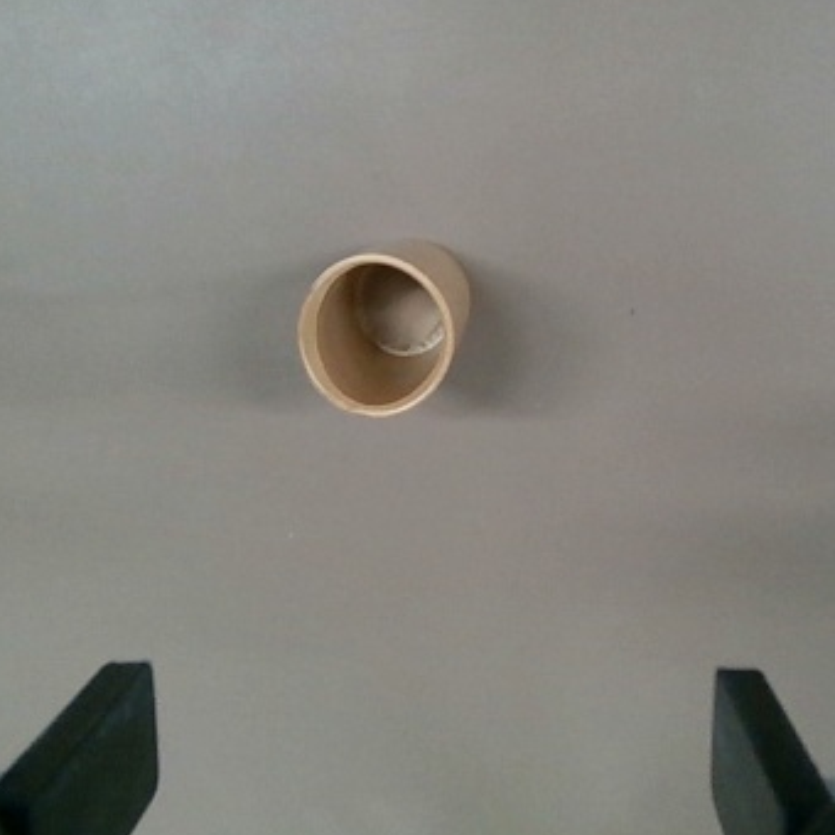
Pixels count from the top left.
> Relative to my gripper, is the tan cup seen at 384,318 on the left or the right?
left
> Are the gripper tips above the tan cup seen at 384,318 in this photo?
no
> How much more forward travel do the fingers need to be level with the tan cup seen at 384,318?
43.2 centimeters
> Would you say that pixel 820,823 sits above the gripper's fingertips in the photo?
no
